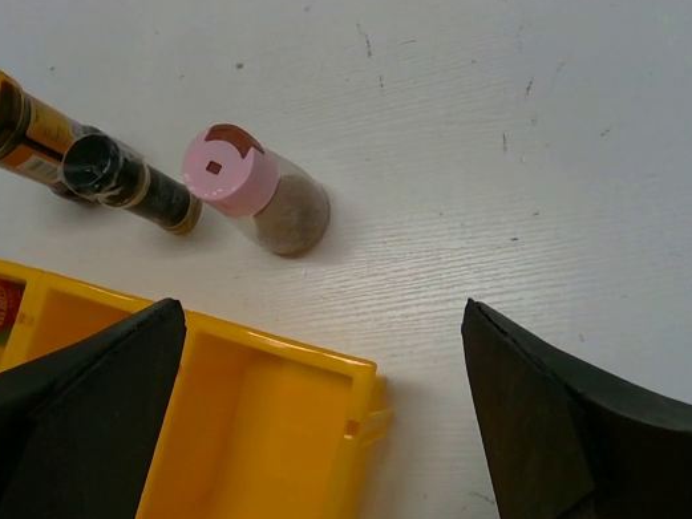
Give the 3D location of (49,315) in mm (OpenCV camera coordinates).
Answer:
(-201, 38, 350)

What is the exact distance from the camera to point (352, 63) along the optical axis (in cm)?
40.5

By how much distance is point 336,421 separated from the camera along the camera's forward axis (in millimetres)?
348

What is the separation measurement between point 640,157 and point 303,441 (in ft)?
0.94

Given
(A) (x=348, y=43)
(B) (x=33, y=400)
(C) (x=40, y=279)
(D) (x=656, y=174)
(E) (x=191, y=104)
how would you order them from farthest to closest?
1. (E) (x=191, y=104)
2. (A) (x=348, y=43)
3. (C) (x=40, y=279)
4. (D) (x=656, y=174)
5. (B) (x=33, y=400)

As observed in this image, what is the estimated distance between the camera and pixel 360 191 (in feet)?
1.25

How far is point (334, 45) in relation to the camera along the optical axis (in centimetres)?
41.3

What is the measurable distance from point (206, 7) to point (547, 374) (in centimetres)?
47.2

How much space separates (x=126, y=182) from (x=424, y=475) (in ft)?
0.88

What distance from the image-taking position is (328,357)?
0.28 metres

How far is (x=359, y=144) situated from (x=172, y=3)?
24.3 cm

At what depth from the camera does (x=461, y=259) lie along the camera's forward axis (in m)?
0.35

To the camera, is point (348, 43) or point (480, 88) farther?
point (348, 43)

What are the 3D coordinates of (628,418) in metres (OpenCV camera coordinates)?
(0.037, 0.021, 0.068)

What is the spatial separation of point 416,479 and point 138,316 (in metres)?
0.26

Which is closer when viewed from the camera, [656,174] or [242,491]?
[656,174]

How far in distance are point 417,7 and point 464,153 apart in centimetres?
12.9

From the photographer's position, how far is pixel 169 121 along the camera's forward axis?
1.461 feet

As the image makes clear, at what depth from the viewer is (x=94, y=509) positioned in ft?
0.32

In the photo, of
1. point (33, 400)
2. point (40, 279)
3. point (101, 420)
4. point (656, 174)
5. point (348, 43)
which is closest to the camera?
point (33, 400)

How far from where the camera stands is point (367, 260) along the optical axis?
0.37 m

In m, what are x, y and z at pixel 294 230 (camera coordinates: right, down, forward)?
(-0.035, -0.020, 0.355)

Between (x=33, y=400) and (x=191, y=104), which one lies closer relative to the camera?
(x=33, y=400)
